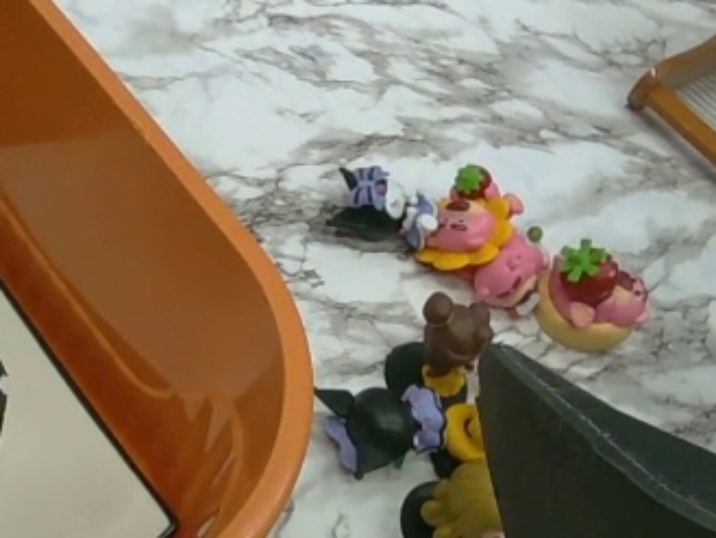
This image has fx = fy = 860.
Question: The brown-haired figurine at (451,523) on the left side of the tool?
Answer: no

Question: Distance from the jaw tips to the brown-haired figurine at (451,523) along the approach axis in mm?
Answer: 67 millimetres

